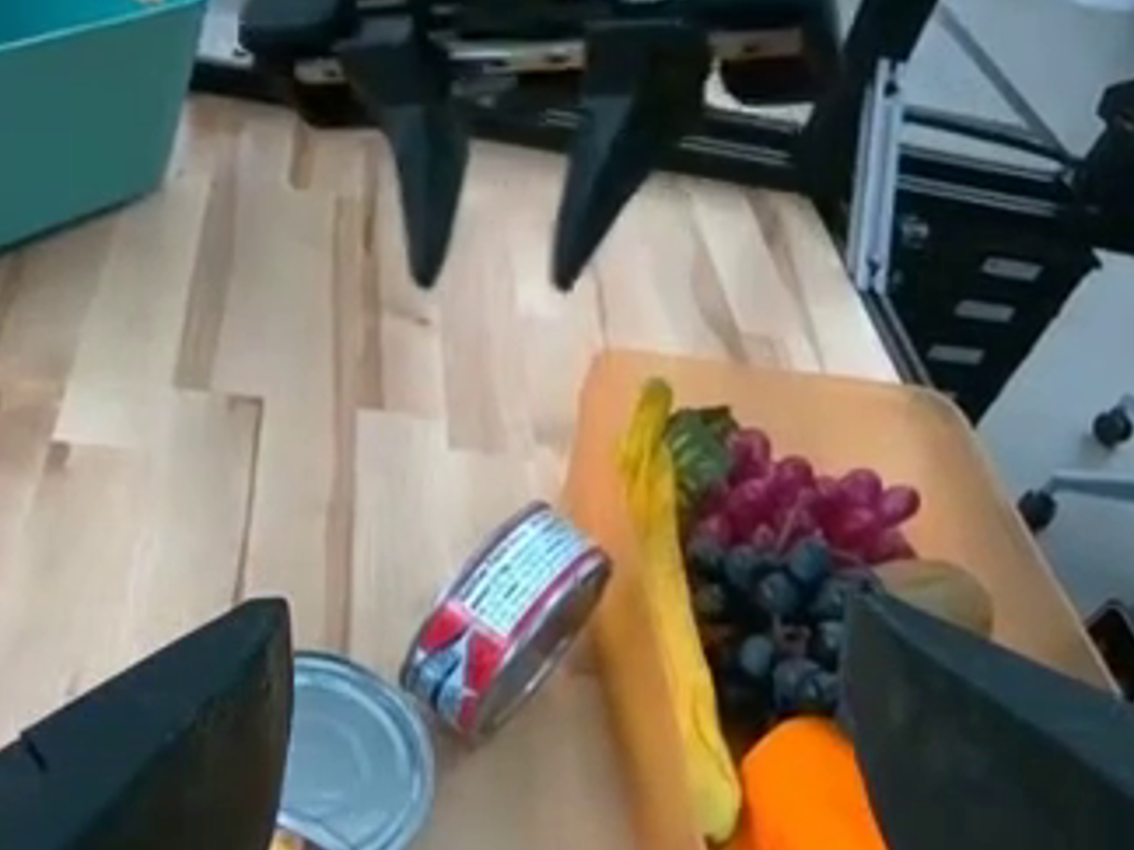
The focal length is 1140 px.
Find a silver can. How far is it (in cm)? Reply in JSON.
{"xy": [505, 624], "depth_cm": 37.6}
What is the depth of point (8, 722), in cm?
38.9
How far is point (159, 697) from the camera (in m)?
0.081
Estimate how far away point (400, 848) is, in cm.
35.2
